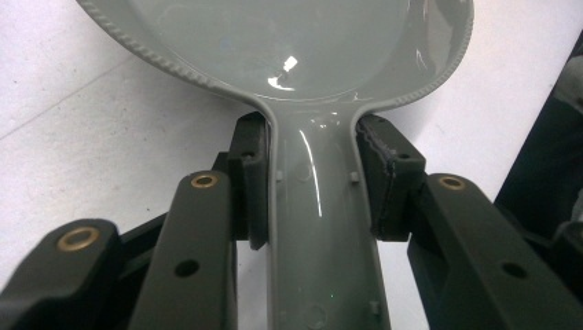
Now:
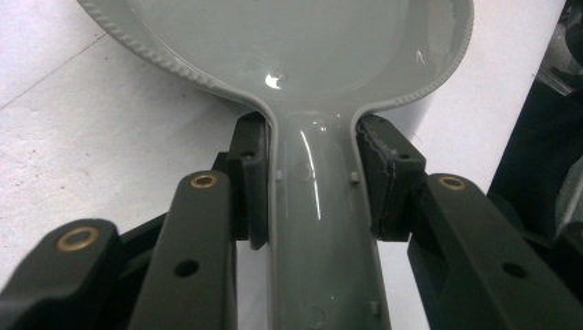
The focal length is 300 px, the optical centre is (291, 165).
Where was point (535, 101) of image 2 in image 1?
[554, 118]
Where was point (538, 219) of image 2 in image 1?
[553, 227]
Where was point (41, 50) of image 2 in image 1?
hidden
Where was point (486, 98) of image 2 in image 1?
[504, 103]
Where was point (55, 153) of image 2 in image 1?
[140, 113]
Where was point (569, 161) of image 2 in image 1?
out of view
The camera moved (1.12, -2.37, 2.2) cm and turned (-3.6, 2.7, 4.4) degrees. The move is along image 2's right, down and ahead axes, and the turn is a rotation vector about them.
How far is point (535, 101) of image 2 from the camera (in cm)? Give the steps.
Same point in image 1: (554, 118)
Lens distortion: small
With the camera's turn undone = (554, 118) rotated by (3.6, -2.7, -4.4) degrees = (528, 82)
Shift in y = 82 - 101 = -19 px
Pixels from centre = 82 - 165 = -83 px
Depth = (focal length * move down - pixels from centre * move ahead) / shift = (300 * (-2.37) - (-83) * 2.2) / (-19) = (-711 - (-182.6)) / (-19) = -528.4 / (-19) = 27.8 cm
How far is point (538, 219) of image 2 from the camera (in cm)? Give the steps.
Same point in image 1: (553, 227)
Lens distortion: small
With the camera's turn undone = (553, 227) rotated by (3.6, -2.7, -4.4) degrees = (530, 187)
Shift in y = 187 - 219 = -32 px
Pixels from centre = 187 - 165 = 22 px
Depth = (focal length * move down - pixels from centre * move ahead) / shift = (300 * (-2.37) - 22 * 2.2) / (-32) = (-711 - 48.4) / (-32) = -759.4 / (-32) = 23.7 cm
